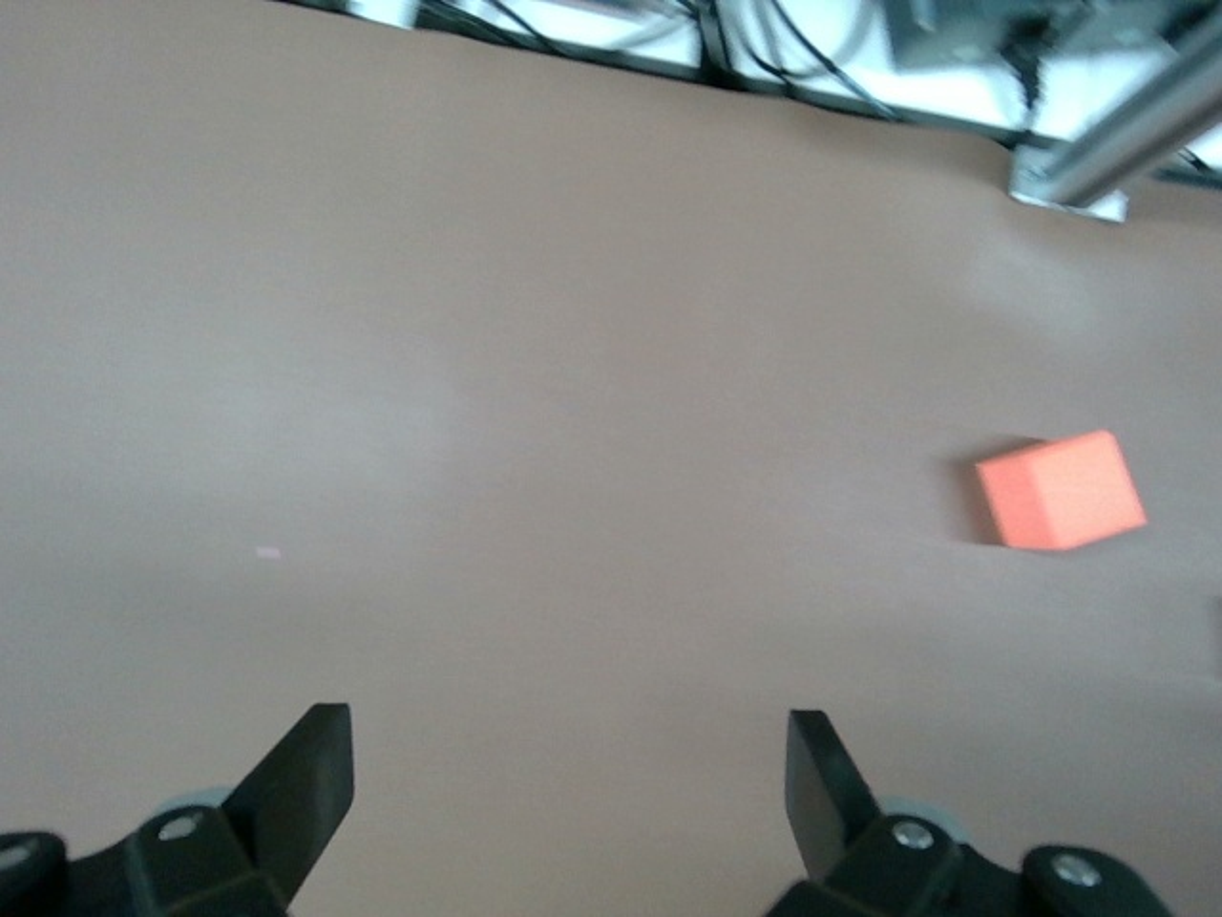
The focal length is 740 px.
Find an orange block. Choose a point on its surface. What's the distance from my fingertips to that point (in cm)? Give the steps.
Where the fingertips would meet: pixel (570, 746), depth ≈ 16.4 cm
Orange block: pixel (1062, 493), depth ≈ 47.1 cm
Forward = object depth - fingertip depth = 47.1 - 16.4 = 30.7 cm
Right of the fingertips ≈ 29.6 cm
Down from the fingertips ≈ -4.5 cm
Straight-line distance = √(forward² + right² + down²) = √(30.7² + 29.6² + (-4.5)²) = 42.9 cm
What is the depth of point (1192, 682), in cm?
52.1
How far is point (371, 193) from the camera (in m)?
0.534
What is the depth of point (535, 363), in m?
0.529
